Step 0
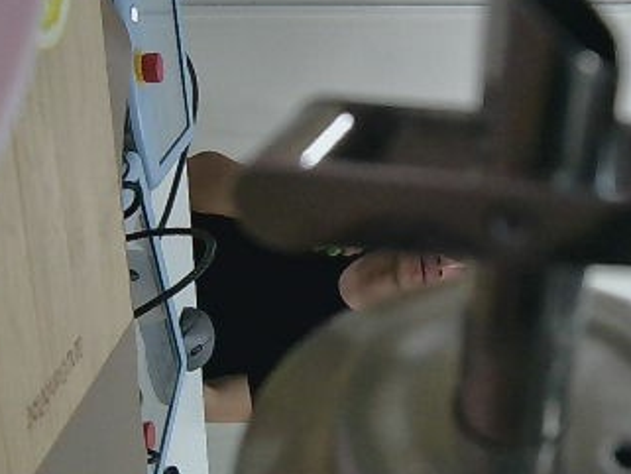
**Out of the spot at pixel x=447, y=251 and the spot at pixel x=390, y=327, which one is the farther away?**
Seen from the camera, of the spot at pixel x=447, y=251 and the spot at pixel x=390, y=327 the further one is the spot at pixel x=390, y=327.

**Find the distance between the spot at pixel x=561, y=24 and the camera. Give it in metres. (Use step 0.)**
The depth of the spot at pixel x=561, y=24 is 0.115 m.

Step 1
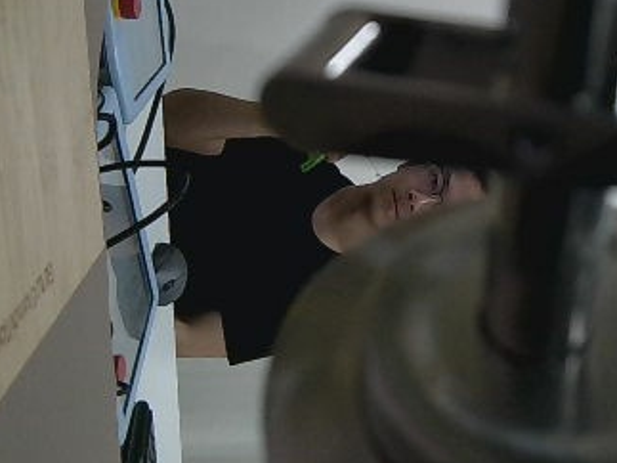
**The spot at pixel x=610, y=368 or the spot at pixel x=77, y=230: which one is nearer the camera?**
Looking at the spot at pixel x=610, y=368 and the spot at pixel x=77, y=230, the camera sits closer to the spot at pixel x=610, y=368.

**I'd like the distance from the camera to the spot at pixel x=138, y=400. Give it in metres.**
Judging by eye, the spot at pixel x=138, y=400 is 1.105 m from the camera.

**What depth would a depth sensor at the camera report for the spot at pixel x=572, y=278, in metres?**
Judging by eye, the spot at pixel x=572, y=278 is 0.133 m from the camera.

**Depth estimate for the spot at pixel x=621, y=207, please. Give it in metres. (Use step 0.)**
The image puts the spot at pixel x=621, y=207 at a depth of 0.121 m.

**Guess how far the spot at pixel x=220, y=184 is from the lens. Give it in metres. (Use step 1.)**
From the lens, the spot at pixel x=220, y=184 is about 1.619 m away.

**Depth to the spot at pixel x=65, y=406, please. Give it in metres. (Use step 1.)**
From where the picture was taken, the spot at pixel x=65, y=406 is about 0.498 m away.

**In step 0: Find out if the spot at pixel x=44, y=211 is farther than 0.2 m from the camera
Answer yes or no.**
yes

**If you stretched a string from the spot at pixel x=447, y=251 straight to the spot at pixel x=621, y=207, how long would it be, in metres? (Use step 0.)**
The straight-line distance between the spot at pixel x=447, y=251 and the spot at pixel x=621, y=207 is 0.026 m.

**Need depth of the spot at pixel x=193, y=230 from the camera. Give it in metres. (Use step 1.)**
The spot at pixel x=193, y=230 appears at a camera distance of 1.616 m.

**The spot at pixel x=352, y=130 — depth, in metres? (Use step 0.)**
Looking through the camera, the spot at pixel x=352, y=130 is about 0.165 m away.

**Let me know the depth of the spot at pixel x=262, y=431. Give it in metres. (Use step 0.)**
The camera is separated from the spot at pixel x=262, y=431 by 0.166 m.

